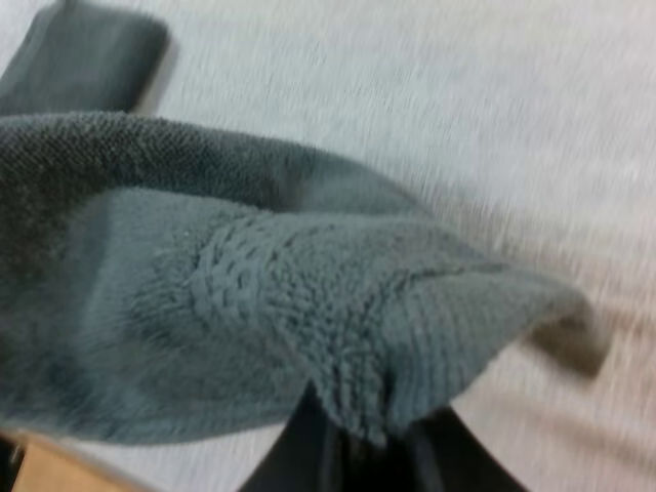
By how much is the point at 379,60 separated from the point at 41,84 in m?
0.284

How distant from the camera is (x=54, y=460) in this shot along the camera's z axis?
0.454 m

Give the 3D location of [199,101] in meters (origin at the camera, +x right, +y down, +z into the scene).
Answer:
(-0.105, -0.119, 0.485)

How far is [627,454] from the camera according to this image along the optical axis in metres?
0.329

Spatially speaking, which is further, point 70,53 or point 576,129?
point 70,53

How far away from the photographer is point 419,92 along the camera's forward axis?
1.373 feet

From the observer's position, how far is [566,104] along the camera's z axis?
0.381 m

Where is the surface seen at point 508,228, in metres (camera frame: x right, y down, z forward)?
(0.105, -0.017, 0.379)

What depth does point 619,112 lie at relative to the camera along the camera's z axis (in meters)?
0.369

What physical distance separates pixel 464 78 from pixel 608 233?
135mm

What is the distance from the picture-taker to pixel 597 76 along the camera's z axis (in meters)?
0.378

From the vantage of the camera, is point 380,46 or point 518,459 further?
point 380,46

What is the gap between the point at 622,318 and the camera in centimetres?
34.5

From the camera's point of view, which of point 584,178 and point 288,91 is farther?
point 288,91

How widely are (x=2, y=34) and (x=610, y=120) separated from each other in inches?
21.13

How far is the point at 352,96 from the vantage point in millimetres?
437

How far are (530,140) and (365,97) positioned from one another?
116 mm

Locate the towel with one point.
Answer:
(206, 297)
